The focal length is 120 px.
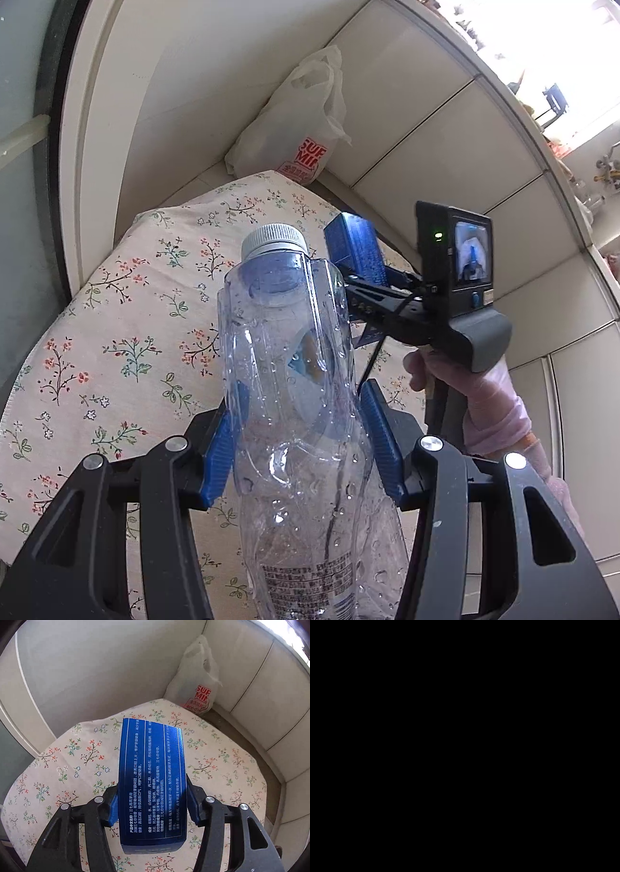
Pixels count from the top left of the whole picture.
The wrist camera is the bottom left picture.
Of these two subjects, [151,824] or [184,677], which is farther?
[184,677]

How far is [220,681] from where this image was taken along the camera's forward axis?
60.5cm

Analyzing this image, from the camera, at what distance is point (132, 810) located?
0.263 ft

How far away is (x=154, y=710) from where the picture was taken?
0.324 meters

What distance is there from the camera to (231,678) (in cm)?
54.0

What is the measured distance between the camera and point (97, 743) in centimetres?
24.5

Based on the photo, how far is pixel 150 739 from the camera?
0.104m

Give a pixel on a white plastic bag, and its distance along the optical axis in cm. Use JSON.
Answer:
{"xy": [196, 683], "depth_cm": 55.2}

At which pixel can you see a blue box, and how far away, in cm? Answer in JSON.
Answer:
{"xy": [152, 781], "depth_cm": 9.2}

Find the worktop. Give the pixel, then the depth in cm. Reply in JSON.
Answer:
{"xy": [57, 775], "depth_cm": 18.6}

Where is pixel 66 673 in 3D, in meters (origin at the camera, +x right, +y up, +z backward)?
(-0.252, 0.207, -0.228)

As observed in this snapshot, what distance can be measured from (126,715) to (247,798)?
38.9cm

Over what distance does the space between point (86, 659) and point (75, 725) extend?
20.3 cm

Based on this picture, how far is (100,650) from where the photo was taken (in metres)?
0.256

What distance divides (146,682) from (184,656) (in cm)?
26.8

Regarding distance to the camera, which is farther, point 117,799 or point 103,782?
point 103,782

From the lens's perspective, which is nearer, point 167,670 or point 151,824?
point 151,824

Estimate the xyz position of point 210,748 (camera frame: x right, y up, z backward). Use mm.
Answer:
(142, -7, -287)

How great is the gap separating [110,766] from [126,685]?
1.228ft

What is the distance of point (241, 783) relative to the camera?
248 mm
